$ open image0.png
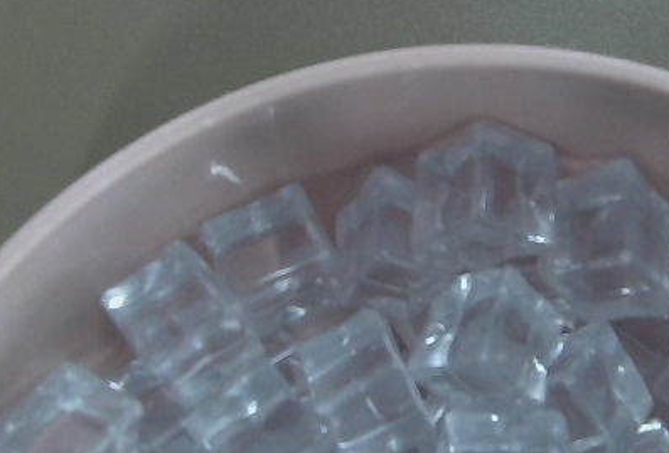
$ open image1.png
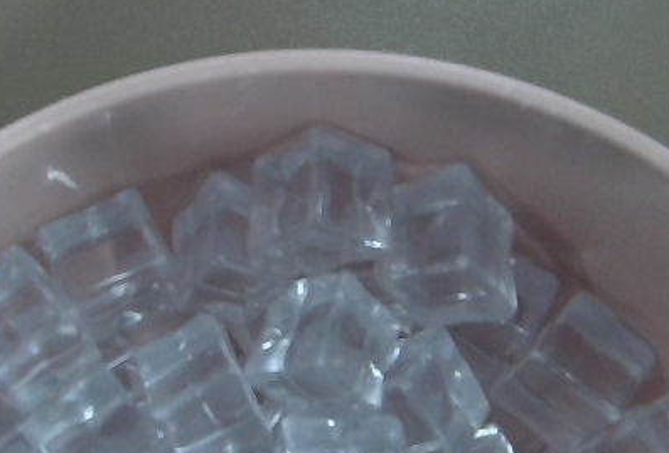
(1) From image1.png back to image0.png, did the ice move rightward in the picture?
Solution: yes
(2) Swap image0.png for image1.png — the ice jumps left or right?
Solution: left
